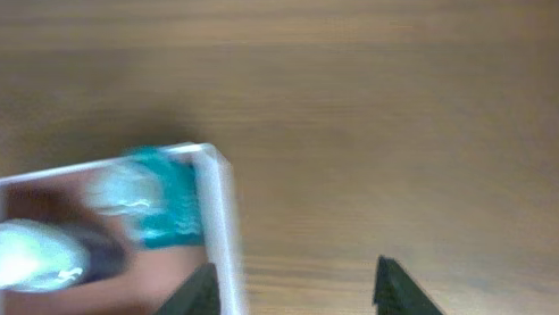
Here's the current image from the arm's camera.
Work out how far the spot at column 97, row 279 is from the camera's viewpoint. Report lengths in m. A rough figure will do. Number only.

0.36

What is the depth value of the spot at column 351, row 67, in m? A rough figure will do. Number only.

0.42

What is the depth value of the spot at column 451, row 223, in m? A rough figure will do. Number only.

0.38

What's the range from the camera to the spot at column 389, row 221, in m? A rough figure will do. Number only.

0.38

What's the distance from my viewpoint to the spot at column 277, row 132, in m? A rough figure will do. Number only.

0.41

